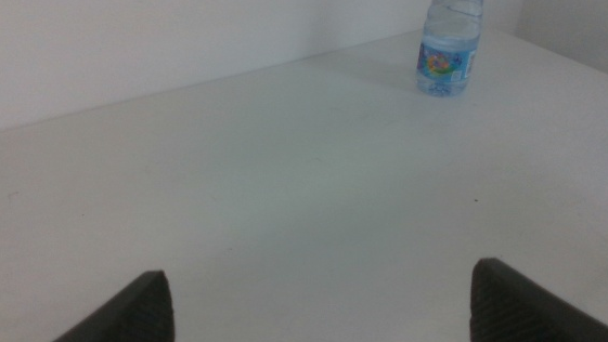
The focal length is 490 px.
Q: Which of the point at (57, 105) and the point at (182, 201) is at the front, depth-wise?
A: point at (182, 201)
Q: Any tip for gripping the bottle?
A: Grip gently; thin plastic may crush
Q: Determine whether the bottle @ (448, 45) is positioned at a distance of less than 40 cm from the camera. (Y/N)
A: N.
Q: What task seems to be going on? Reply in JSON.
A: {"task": "possibly reaching for the water bottle", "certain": false}
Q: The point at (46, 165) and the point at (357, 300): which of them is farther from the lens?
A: point at (46, 165)
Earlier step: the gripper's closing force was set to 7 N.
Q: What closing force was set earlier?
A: The closing force was set to 7 N.
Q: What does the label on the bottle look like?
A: Blue with a multicoloured design
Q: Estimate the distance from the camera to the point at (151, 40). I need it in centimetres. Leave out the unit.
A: 58
